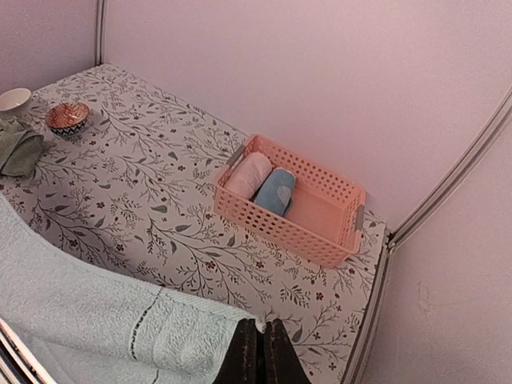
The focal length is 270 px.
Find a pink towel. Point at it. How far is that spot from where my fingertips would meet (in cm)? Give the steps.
Where the fingertips would meet: at (261, 329), depth ≈ 9.3 cm
Pink towel: at (253, 171), depth ≈ 56.3 cm
Forward = object depth - fingertip depth = 56.3 - 9.3 = 47.0 cm
Right of the fingertips ≈ -1.0 cm
Down from the fingertips ≈ -9.1 cm
Straight-line distance = √(forward² + right² + down²) = √(47.0² + (-1.0)² + (-9.1)²) = 47.9 cm
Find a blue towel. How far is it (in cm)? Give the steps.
Location: (273, 198)
Edges: (263, 183), (290, 196)
Span in the image = √((290 - 263)² + (196 - 183)²) = 30 px
True span ≈ 6.3 cm
Depth = focal length · true span / span in the image = 270 · 6.3 / 30 = 56.7 cm
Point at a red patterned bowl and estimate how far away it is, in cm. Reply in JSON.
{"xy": [66, 119], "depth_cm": 57.0}
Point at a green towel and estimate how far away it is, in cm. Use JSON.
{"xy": [22, 147], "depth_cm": 44.1}
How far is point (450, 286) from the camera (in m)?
0.352
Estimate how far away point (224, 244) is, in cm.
49.6
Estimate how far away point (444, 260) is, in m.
0.412
